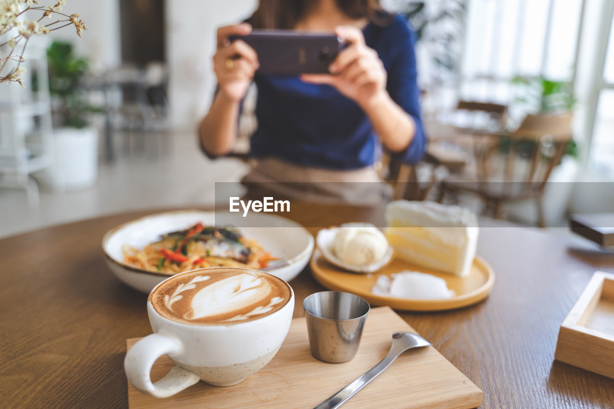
Does the smartphone at pixel column 293, row 50 measure less than 90 millimeters from side to side?
=> Yes.
From this vantage point, how far off is the slice of layer cake at pixel column 432, row 234?
=> About 723 millimeters.
Would a 50 millimeters slot accommodate the slice of layer cake at pixel column 432, row 234 widthwise?
=> No.
